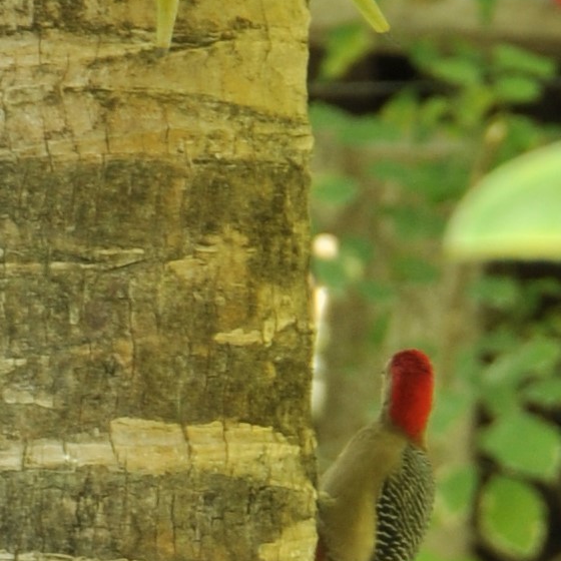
### Compute the norm of the vector from the broad glossy leaf near <513, 516> to the large green leaf near <527, 445>.
[a] 0.05 m
[b] 0.08 m
[c] 0.12 m
[b]

### The broad glossy leaf near <513, 516> — depth?
[a] 0.18 m
[b] 0.83 m
[c] 0.39 m
[d] 1.76 m
[d]

### I need to know: is the large green leaf near <527, 445> over 3 m from the camera?
[a] No
[b] Yes
[a]

### Estimate the distance from the camera to the woodpecker near <374, 519>.
[a] 0.45 m
[b] 1.11 m
[c] 1.73 m
[d] 0.71 m
[b]

